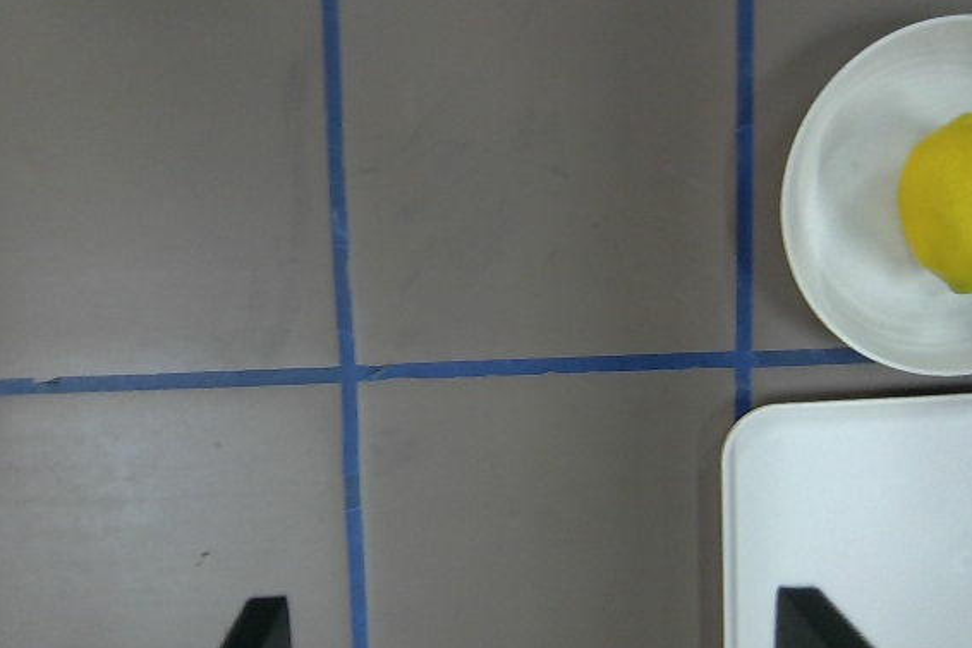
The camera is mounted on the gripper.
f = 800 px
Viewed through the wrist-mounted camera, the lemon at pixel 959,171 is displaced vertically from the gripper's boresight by 0.11 meters up.
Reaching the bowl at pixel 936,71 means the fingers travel 0.25 meters right, 0.17 meters up and 0.31 meters forward.
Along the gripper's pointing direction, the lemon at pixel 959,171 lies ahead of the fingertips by 0.27 meters.
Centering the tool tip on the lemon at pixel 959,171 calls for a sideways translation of 0.24 meters right.
